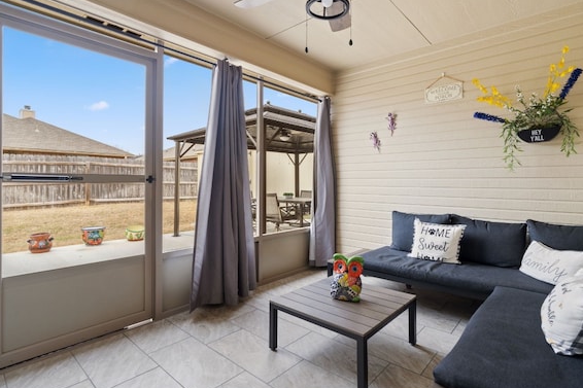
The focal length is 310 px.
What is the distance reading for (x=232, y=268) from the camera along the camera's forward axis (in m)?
3.14

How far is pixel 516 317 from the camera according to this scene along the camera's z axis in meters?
1.83

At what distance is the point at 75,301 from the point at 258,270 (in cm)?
183

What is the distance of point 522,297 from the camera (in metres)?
2.13

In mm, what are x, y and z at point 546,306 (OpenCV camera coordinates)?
(1394, 612, 1658)

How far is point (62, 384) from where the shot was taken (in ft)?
6.65

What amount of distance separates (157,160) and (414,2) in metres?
2.69

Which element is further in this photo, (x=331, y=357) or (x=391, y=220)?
(x=391, y=220)

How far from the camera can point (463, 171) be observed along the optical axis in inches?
133

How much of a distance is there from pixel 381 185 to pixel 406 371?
7.79 feet

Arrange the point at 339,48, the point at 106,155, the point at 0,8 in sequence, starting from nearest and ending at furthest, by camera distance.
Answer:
the point at 0,8, the point at 106,155, the point at 339,48

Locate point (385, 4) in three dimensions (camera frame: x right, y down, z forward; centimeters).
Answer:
(85, -170, 270)

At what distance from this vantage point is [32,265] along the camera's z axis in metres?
2.31

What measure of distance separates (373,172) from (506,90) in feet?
5.61

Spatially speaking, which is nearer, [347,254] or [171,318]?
[171,318]

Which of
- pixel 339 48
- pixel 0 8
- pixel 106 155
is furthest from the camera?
pixel 339 48

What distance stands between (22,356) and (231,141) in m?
2.25

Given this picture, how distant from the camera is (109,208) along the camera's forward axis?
105 inches

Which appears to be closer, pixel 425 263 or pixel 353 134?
pixel 425 263

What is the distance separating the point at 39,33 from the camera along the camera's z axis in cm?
228

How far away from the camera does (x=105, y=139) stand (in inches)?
105

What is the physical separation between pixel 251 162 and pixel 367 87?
187 centimetres

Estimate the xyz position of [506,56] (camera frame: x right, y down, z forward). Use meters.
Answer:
(2.20, -1.42, 3.05)
